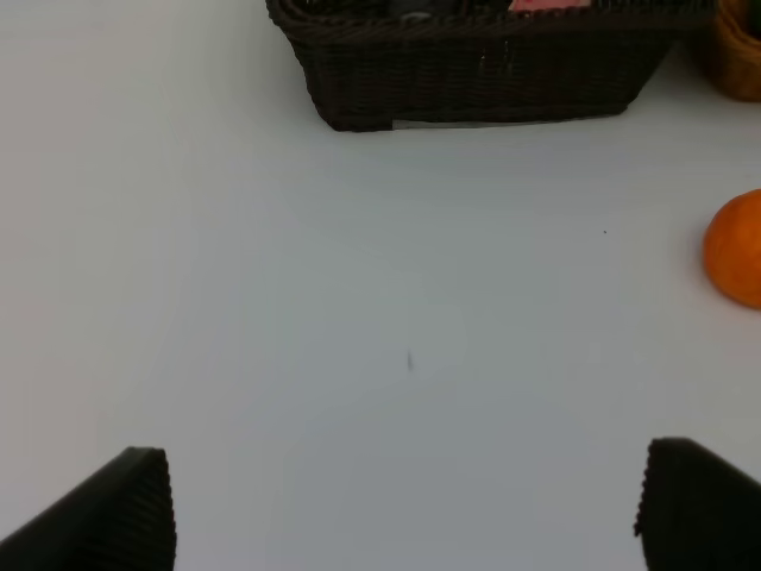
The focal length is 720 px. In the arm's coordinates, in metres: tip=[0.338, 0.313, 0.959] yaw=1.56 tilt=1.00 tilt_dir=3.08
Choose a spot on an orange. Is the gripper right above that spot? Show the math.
Orange: at (733, 234)
Where the gripper would land: below the image
Offset right in the image ≈ 0.228 m
Offset up in the image ≈ 0.233 m
Image right, in the arm's axes = (cos(yaw), sin(yaw)) = (cos(1.56), sin(1.56)) = (0.011, 1.000)
Image up, in the arm's axes = (-sin(yaw), cos(yaw)) = (-1.000, 0.011)
Move = offset right · image right + offset up · image up = 0.228 · (0.011, 1.000) + 0.233 · (-1.000, 0.011) = (-0.230, 0.231) m
New position = tip + move = (0.338, 0.313) + (-0.230, 0.231) = (0.108, 0.544) m
Distance to move = √((-0.230)² + 0.231²) = 0.326 m
Lined up (within 0.02 m)? 0.326 ≥ 0.02, so no
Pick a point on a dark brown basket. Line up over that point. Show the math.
Dark brown basket: at (378, 70)
Where the gripper would land: below the image
Offset right in the image ≈ 0.010 m
Offset up in the image ≈ 0.352 m
Image right, in the arm's axes = (cos(yaw), sin(yaw)) = (cos(1.56), sin(1.56)) = (0.011, 1.000)
Image up, in the arm's axes = (-sin(yaw), cos(yaw)) = (-1.000, 0.011)
Move = offset right · image right + offset up · image up = 0.010 · (0.011, 1.000) + 0.352 · (-1.000, 0.011) = (-0.352, 0.014) m
New position = tip + move = (0.338, 0.313) + (-0.352, 0.014) = (-0.014, 0.327) m
Distance to move = √((-0.352)² + 0.014²) = 0.352 m
Lined up before moving (within 0.02 m)? 0.352 ≥ 0.02, so no
